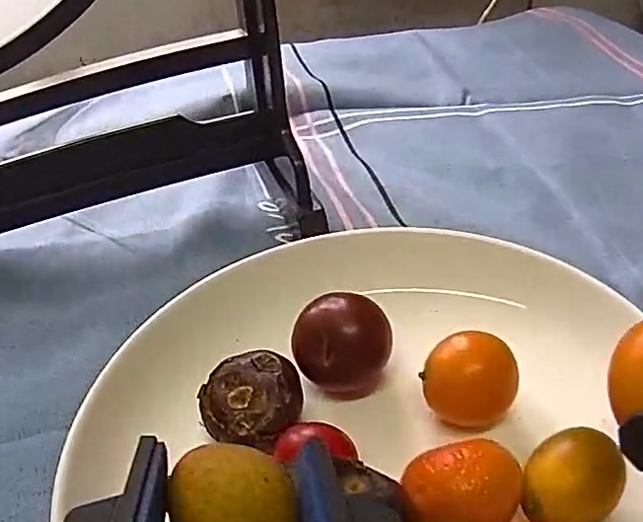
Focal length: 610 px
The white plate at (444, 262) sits 288 millimeters from the camera.
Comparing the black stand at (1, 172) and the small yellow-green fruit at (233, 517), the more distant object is the black stand.
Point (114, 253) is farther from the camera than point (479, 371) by 128 millimeters.
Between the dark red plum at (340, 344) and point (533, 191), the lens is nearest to the dark red plum at (340, 344).
